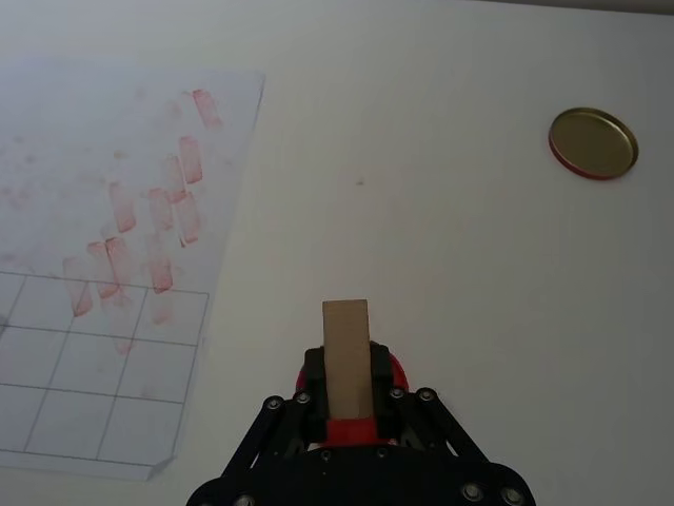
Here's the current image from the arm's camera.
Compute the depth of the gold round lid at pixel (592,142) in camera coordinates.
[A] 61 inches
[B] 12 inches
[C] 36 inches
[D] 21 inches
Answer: B
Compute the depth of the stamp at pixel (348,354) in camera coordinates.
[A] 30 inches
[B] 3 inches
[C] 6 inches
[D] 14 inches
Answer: C
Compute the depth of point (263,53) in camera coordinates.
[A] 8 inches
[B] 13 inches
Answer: B
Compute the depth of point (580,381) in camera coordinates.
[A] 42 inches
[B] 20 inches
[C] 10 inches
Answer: C
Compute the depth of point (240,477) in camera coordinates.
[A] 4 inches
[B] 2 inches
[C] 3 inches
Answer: A
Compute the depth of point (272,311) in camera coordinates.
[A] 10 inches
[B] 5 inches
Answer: A
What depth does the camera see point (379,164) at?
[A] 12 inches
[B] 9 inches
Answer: A
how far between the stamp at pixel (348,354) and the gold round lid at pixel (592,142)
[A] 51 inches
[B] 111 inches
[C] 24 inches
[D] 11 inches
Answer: D
